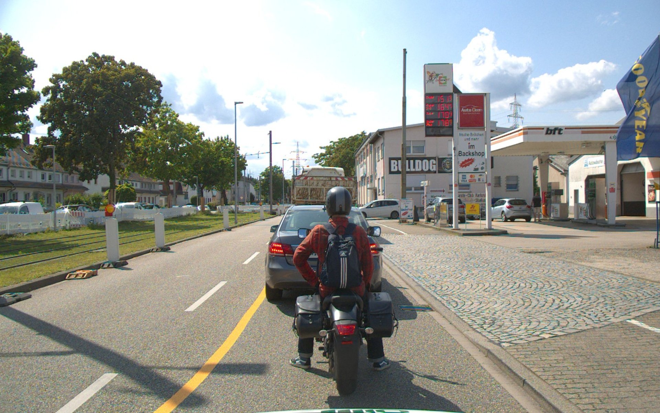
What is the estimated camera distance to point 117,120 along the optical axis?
38.0 meters

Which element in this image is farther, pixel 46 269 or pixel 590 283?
pixel 46 269

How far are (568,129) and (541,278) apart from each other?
2084 centimetres

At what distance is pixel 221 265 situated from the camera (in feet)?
45.4

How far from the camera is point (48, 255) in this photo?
17579 mm

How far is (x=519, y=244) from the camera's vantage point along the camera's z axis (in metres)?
18.3

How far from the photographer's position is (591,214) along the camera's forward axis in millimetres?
30737

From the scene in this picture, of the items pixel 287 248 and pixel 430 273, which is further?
pixel 430 273

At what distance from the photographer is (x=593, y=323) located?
6.79 metres

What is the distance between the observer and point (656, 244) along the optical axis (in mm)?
16539

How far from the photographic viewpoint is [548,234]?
75.6ft

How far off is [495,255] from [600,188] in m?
18.7

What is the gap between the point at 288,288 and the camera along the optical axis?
8026 mm

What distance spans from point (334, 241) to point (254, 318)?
324 centimetres

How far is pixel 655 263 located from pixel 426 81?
14768mm

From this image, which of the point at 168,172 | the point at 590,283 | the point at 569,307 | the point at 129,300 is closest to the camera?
the point at 569,307

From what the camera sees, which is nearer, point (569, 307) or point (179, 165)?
point (569, 307)

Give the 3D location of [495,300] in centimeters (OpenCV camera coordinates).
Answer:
(243, 141, 845)

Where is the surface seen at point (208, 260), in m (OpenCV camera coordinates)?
(-3.42, 1.48, 14.97)

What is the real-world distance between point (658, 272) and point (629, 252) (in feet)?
14.8

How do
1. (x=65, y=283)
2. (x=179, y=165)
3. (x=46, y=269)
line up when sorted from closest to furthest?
(x=65, y=283) < (x=46, y=269) < (x=179, y=165)

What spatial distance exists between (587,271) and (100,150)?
34013mm

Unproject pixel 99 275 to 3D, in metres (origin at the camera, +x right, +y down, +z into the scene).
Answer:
(-5.38, 1.57, 12.64)
